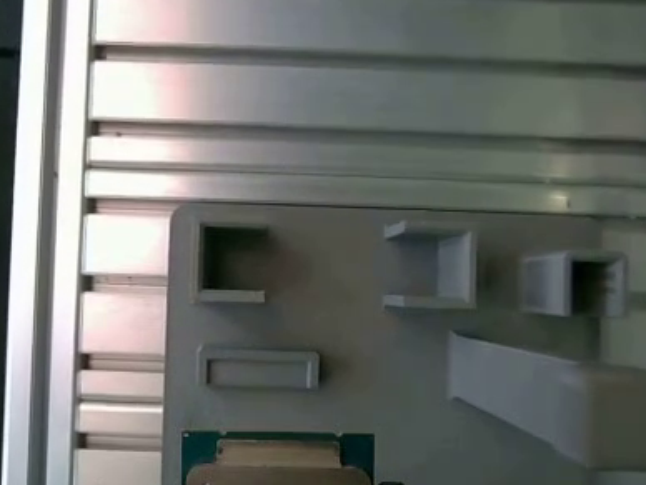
Now determine: pixel column 97, row 215 or pixel column 357, row 459, which is farther from the camera?
pixel column 97, row 215
how far is it pixel column 132, row 24 to pixel column 97, row 215
10.2 cm
Estimate the distance between the camera and pixel column 295, row 359.
31.7 cm
What is the distance between the camera and pixel column 333, row 55?
34.9 cm
